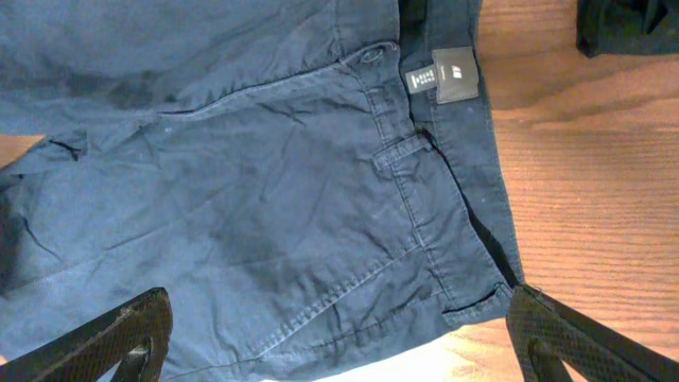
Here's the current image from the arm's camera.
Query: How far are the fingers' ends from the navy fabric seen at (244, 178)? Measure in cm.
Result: The gap from the gripper tips to the navy fabric seen at (244, 178) is around 22 cm.
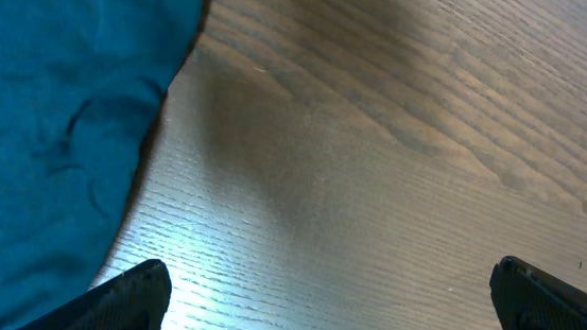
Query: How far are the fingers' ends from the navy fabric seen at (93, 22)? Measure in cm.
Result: The gap from the gripper tips to the navy fabric is around 16 cm.
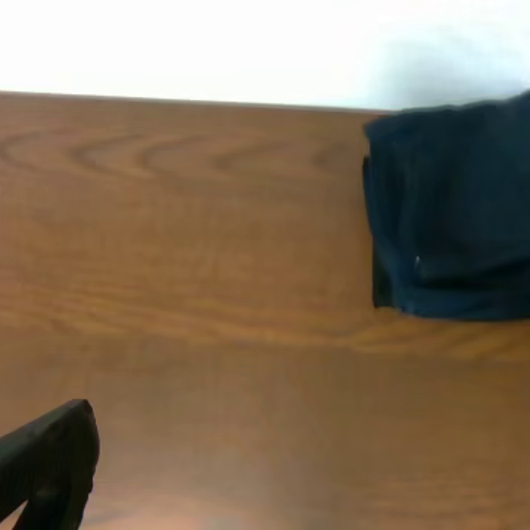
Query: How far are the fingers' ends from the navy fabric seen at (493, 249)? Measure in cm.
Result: The gap from the gripper tips to the navy fabric is around 45 cm.
